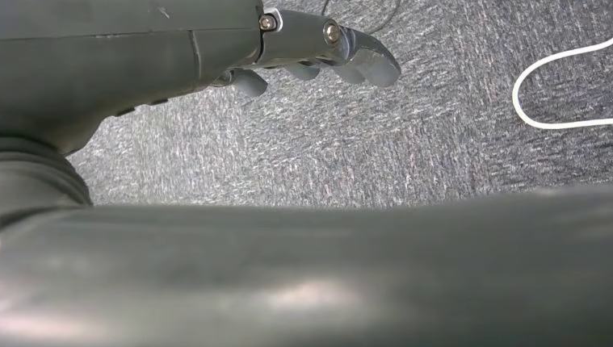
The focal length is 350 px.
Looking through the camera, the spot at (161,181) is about 592 mm away.
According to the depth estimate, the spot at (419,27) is 348 mm from the camera.
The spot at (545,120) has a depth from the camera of 295 mm.
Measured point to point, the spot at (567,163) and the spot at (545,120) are 40 mm apart.
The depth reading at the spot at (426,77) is 345 mm.
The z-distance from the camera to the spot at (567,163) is 288 mm.
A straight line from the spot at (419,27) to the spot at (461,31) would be 42 mm long.
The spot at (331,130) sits 408 mm from the camera.
